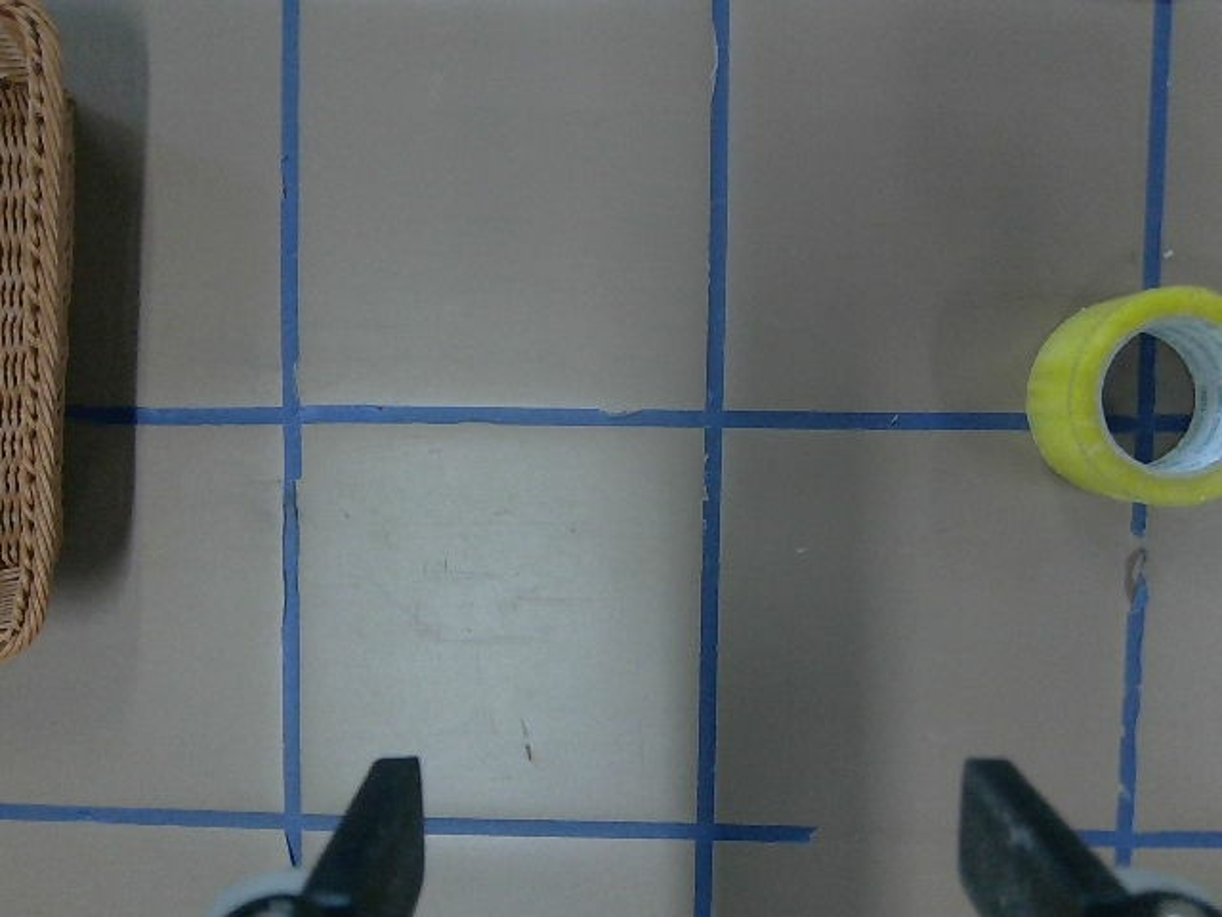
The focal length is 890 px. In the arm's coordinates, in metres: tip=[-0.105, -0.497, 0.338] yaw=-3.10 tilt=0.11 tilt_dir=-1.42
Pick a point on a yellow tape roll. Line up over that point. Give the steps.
Yellow tape roll: pixel (1180, 316)
Where the gripper would land: (651, 559)
Gap right in the picture ≈ 0.270 m
Gap up in the picture ≈ 0.124 m
Picture right, in the arm's axes = (cos(yaw), sin(yaw)) = (cos(-3.10), sin(-3.10)) = (-0.999, -0.042)
Picture up, in the arm's axes = (-sin(yaw), cos(yaw)) = (0.042, -0.999)
Move = gap right × picture right + gap up × picture up = 0.270 × (-0.999, -0.042) + 0.124 × (0.042, -0.999) = (-0.265, -0.135) m
Target = tip + move = (-0.105, -0.497) + (-0.265, -0.135) = (-0.370, -0.632) m
Distance to move = √((-0.265)² + (-0.135)²) = 0.297 m
Lined up before the move (within 0.02 m)? 0.297 ≥ 0.02, so no
